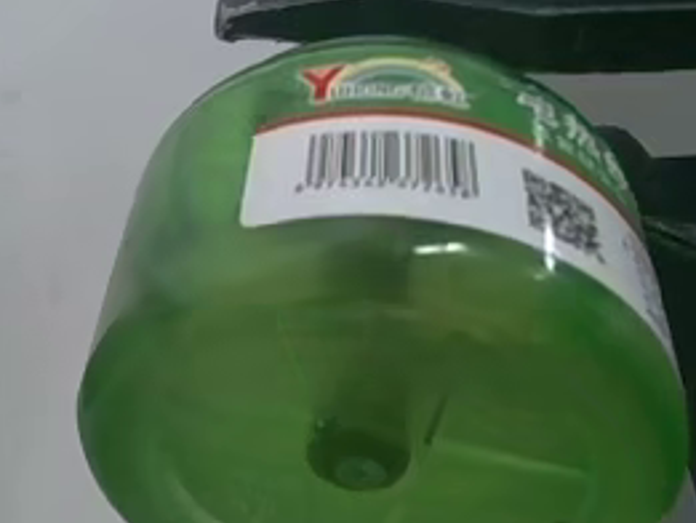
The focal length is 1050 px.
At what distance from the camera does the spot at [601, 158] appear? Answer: 95 millimetres
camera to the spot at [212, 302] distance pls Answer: 78 millimetres
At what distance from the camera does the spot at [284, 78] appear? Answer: 91 millimetres
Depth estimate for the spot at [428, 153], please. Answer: 83 millimetres
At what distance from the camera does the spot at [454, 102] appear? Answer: 88 millimetres
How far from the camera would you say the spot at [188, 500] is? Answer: 92 millimetres
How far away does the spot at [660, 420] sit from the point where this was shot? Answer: 85 millimetres
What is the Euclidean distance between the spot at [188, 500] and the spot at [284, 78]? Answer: 37 millimetres
